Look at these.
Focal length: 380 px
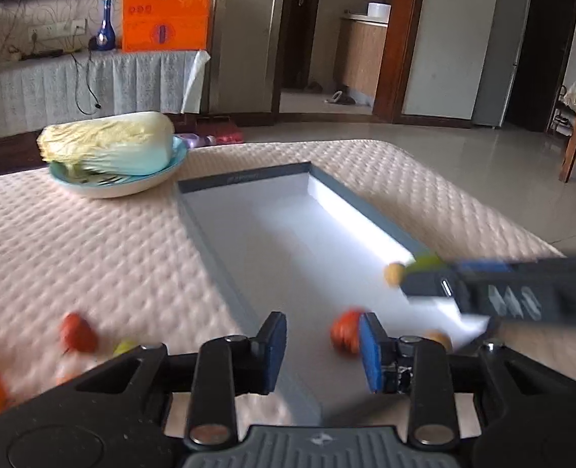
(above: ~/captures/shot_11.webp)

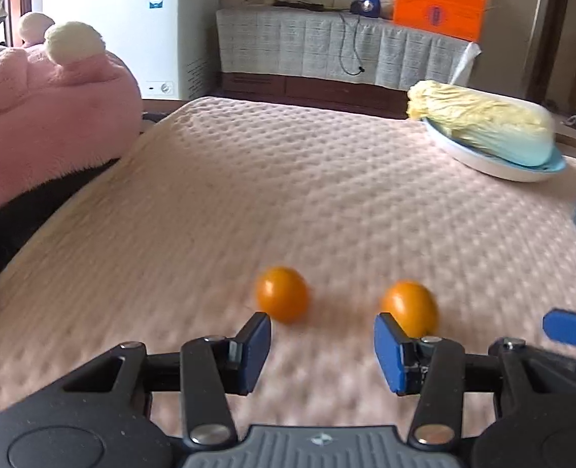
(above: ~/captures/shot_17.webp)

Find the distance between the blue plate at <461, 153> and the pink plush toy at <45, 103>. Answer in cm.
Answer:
43cm
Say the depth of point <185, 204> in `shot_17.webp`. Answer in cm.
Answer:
32cm
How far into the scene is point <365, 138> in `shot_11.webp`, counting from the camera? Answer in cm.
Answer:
242cm
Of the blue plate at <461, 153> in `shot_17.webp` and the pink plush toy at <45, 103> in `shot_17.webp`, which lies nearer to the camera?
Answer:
the pink plush toy
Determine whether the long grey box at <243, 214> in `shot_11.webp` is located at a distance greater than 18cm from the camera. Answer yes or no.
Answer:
yes
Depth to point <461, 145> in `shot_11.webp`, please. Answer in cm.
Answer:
257cm
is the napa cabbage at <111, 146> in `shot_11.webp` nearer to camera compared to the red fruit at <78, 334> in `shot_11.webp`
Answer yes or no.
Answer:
no
